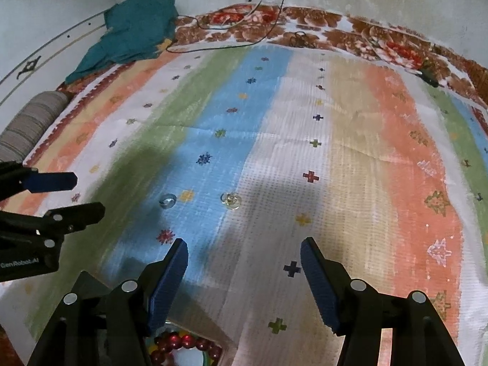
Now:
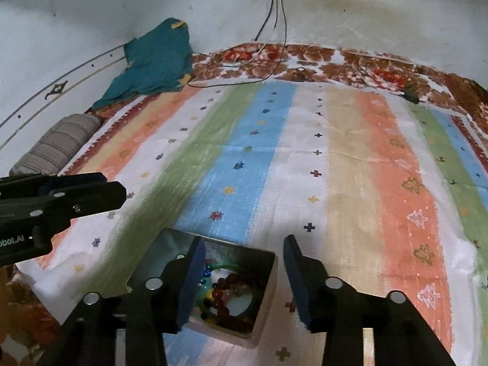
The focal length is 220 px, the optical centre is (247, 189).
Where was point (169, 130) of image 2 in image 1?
[132, 106]
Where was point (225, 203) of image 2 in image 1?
[179, 216]
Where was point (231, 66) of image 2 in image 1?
[218, 28]
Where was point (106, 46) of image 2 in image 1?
[85, 15]
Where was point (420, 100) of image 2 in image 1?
[439, 84]
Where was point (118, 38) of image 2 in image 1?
[98, 6]
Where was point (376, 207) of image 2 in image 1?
[390, 234]
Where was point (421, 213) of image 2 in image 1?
[444, 244]
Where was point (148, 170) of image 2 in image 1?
[99, 162]
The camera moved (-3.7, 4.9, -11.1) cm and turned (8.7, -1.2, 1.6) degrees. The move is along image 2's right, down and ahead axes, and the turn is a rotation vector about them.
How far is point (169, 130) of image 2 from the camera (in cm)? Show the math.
Same point in image 1: (132, 106)
Lens distortion: too large to triangulate
Depth ≈ 54.1 cm
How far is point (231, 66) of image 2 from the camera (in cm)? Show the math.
Same point in image 1: (218, 28)
Lens distortion: too large to triangulate
Depth ≈ 84.9 cm
